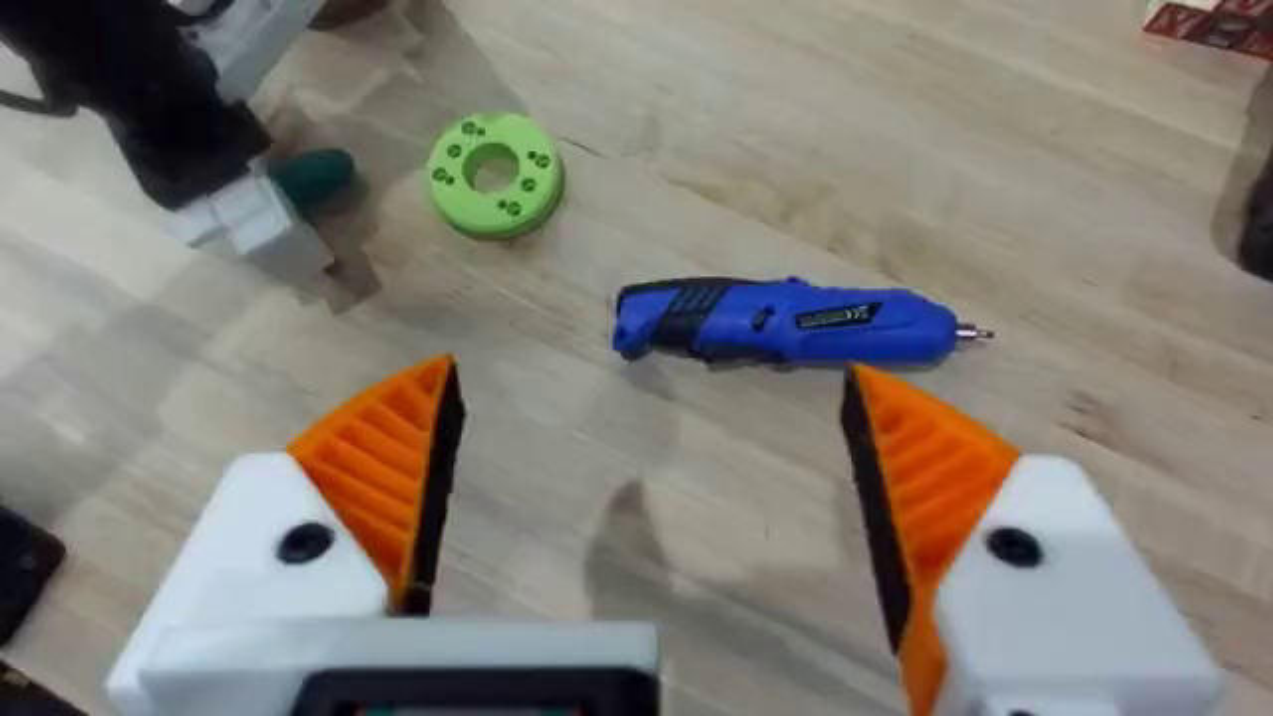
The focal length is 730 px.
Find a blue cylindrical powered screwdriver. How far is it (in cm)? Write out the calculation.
Position in the image: (713, 319)
Endpoints: (618, 317), (973, 325)
Apparent span = √((973 − 618)² + (325 − 317)²) = 355 px
Real span ≈ 21.8 cm
Depth = focal length × real span / apparent span = 730 × 21.8 / 355 = 44.8 cm
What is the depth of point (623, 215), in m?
0.49
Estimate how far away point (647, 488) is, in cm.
44.4
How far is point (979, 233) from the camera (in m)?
0.48
